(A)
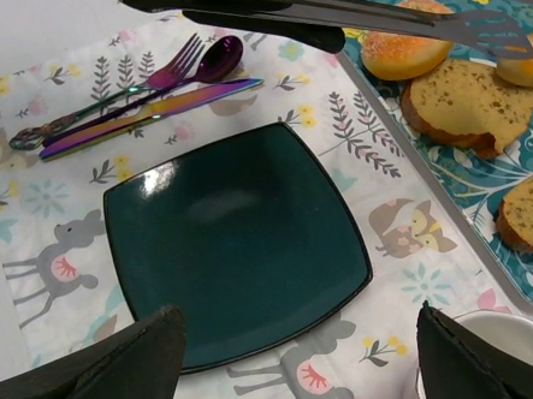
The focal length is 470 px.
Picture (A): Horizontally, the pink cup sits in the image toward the right.
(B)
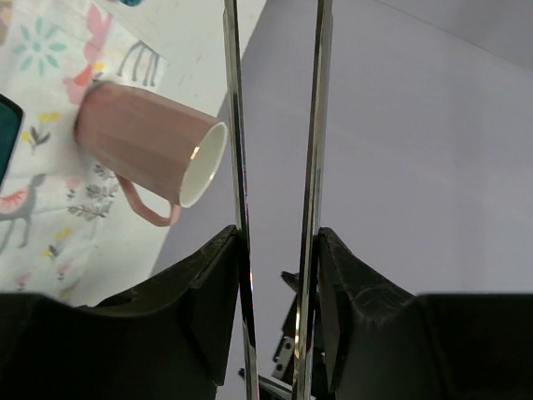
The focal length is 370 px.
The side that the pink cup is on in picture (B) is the left.
